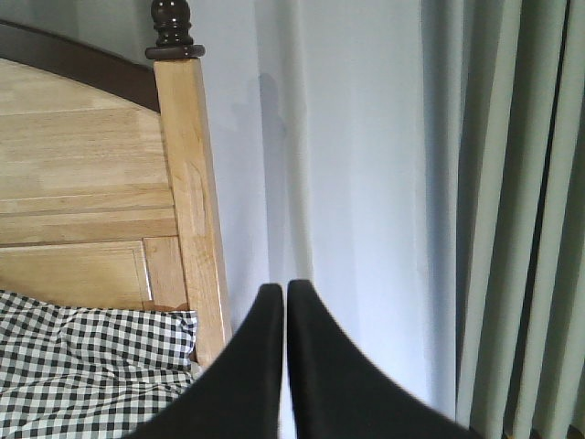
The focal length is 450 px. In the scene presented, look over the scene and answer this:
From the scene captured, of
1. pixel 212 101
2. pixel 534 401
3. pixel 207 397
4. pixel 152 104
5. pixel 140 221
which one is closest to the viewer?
pixel 207 397

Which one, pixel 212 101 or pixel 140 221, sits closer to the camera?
pixel 140 221

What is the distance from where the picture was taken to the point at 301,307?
3.98 inches

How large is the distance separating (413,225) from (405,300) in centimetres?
15.4

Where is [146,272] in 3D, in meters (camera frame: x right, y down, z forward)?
(-0.245, 0.131, 0.811)

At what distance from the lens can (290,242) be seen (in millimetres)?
890

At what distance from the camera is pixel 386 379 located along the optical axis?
7.4 centimetres

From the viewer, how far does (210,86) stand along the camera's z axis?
842 millimetres

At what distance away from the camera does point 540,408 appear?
1150 millimetres

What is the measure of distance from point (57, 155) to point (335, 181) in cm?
48.8

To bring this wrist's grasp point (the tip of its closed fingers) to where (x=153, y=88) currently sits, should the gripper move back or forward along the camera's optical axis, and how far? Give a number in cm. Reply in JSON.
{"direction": "forward", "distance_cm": 59.7}

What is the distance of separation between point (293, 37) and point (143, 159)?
33.9 cm

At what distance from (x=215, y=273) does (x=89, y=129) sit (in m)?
0.317

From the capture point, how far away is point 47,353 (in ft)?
2.421

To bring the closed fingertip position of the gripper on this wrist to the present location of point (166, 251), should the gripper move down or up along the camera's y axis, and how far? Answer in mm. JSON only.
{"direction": "down", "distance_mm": 63}

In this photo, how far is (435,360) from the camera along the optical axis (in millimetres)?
1057

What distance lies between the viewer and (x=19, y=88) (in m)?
0.721

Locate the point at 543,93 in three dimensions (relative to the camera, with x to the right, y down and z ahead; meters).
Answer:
(0.501, -0.204, 0.881)

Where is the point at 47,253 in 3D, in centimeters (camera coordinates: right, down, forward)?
(-41.7, 9.7, 80.5)

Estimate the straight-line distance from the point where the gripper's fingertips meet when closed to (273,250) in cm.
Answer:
80.3

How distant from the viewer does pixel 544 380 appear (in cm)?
112.5

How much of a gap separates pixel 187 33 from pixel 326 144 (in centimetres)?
31.2

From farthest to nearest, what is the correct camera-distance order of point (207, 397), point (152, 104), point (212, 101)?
point (212, 101), point (152, 104), point (207, 397)

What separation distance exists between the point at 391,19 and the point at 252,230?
0.469 m

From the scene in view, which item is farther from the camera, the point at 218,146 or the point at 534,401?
the point at 534,401

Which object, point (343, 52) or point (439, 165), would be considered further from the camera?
point (439, 165)

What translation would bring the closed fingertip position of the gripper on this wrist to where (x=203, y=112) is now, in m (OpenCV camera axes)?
(-0.131, -0.172, 0.618)
